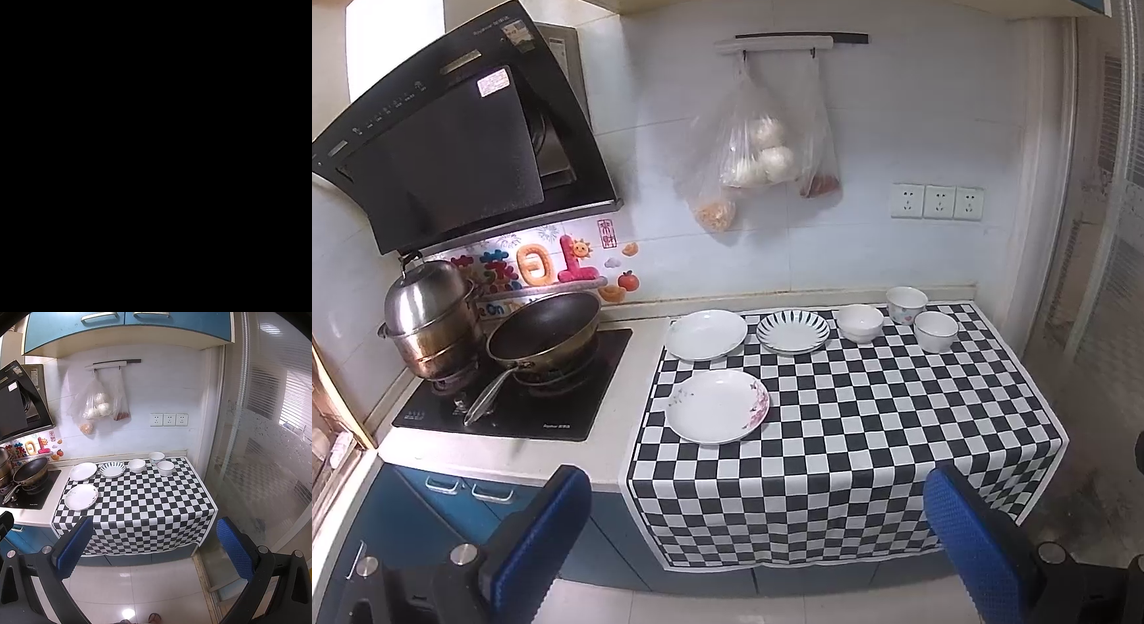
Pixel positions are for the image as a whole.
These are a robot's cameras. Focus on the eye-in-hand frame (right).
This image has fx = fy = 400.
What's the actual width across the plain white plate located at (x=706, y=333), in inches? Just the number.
7.5
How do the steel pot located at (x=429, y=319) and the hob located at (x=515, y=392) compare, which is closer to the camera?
steel pot
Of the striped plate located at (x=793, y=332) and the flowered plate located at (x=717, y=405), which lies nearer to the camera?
flowered plate
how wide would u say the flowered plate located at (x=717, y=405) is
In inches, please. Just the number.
7.7
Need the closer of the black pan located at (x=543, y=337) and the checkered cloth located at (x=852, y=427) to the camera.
checkered cloth
